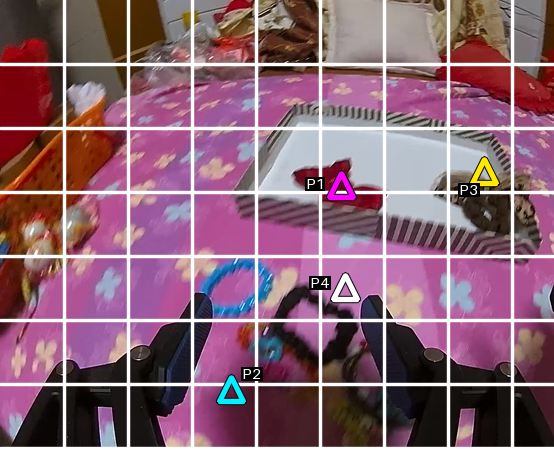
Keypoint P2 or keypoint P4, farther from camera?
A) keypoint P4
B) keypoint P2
A
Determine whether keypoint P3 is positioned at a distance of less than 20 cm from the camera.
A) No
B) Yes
A
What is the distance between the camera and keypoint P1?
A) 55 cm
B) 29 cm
B
